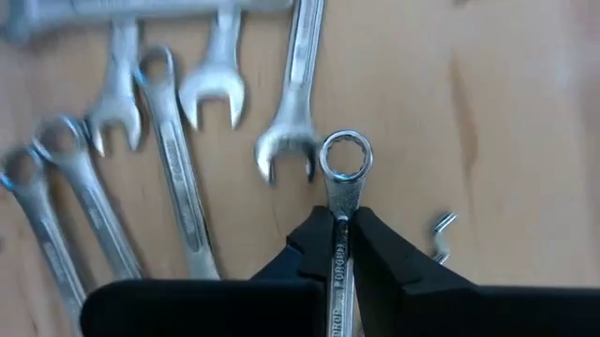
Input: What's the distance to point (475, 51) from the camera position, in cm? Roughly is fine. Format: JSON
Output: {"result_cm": 11}
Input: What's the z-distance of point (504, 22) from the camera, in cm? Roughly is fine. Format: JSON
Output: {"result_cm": 11}
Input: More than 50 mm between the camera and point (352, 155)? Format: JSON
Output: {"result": true}
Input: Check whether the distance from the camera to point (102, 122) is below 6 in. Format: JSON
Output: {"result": true}
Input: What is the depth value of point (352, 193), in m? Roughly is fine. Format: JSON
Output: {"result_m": 0.11}
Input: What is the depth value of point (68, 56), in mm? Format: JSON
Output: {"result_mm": 117}
